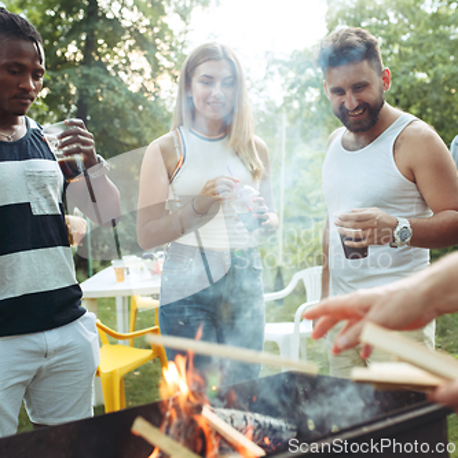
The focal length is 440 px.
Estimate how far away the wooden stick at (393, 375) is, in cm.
103.0
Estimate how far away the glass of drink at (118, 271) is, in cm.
447.3
